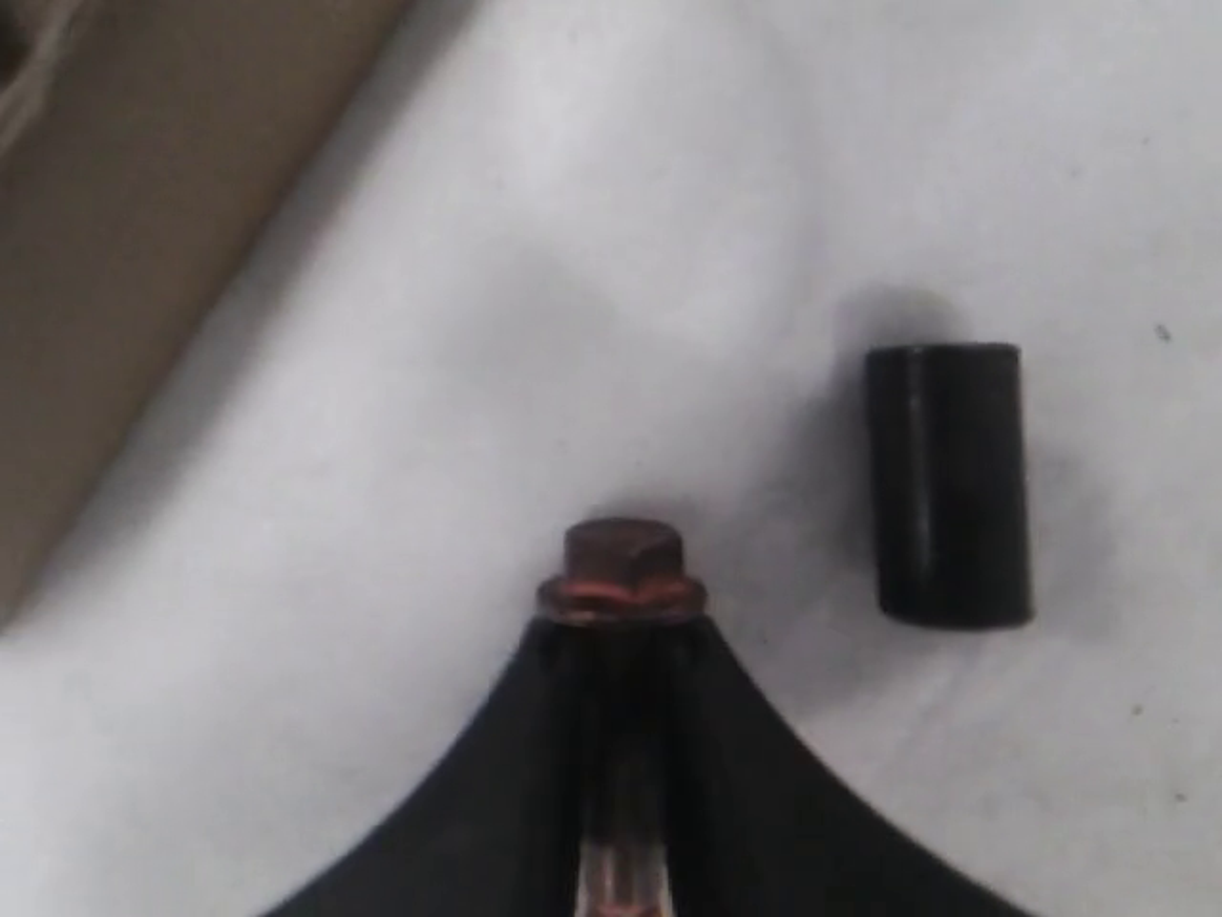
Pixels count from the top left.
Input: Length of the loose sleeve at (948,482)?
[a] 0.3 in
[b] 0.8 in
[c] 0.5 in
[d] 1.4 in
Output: d
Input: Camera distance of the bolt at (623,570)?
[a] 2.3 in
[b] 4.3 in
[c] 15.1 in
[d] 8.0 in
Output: b
